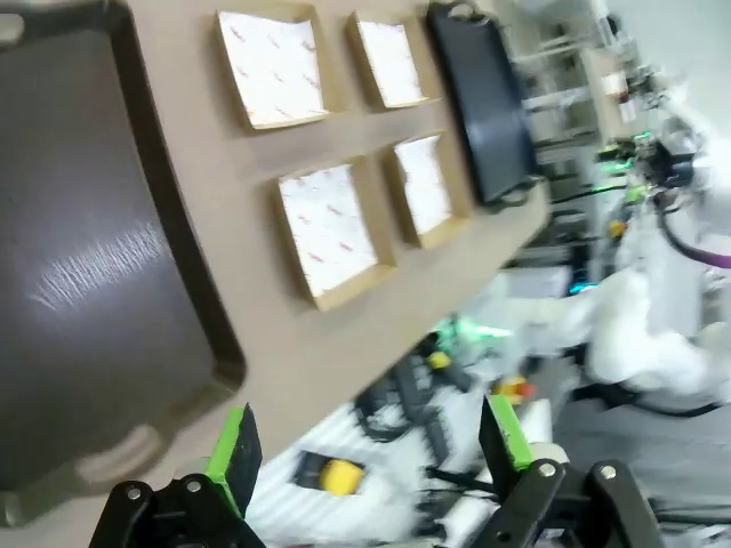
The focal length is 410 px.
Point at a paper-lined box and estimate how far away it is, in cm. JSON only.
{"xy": [331, 208], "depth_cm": 46.2}
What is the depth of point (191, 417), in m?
0.33
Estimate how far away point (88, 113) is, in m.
0.27
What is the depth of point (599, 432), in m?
3.08
